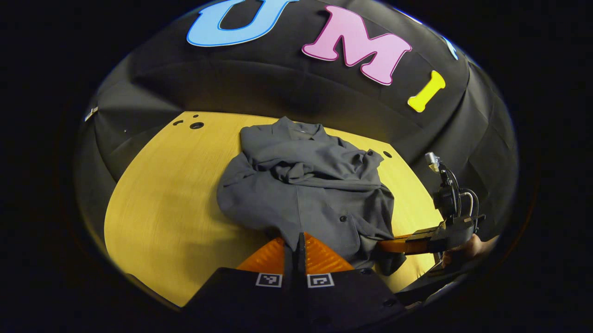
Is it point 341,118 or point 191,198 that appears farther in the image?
point 341,118

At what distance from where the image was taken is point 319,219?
25.7 cm

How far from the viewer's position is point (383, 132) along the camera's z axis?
64.1 cm

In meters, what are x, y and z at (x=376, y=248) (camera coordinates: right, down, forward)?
(0.159, 0.172, 0.222)

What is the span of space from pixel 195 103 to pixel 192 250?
57.6 cm

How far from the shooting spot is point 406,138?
0.654 metres

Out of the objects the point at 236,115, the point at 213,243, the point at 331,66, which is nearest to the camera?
the point at 213,243

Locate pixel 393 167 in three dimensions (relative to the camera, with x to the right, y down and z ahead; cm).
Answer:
(44.5, -2.0, 57.1)

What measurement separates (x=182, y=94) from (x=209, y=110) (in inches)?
5.97

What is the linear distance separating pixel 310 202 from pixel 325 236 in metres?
0.079

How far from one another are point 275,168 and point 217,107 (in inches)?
16.50

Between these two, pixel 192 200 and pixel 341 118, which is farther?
pixel 341 118

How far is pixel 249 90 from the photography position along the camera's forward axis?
42.6cm

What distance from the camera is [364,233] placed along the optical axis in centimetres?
24.5

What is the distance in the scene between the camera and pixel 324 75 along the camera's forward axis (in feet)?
1.267

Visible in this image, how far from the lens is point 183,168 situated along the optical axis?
0.286 m

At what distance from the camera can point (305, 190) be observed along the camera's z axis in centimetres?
29.7

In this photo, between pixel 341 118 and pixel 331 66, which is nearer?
pixel 331 66

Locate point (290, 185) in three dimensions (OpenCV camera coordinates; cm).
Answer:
(-1.0, 3.3, 30.1)

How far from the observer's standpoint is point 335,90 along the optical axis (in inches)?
17.58

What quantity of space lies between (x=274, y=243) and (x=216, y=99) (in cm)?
57.2

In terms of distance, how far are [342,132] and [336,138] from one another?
134 mm

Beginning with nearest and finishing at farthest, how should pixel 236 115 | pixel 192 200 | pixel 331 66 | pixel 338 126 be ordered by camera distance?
1. pixel 192 200
2. pixel 331 66
3. pixel 236 115
4. pixel 338 126
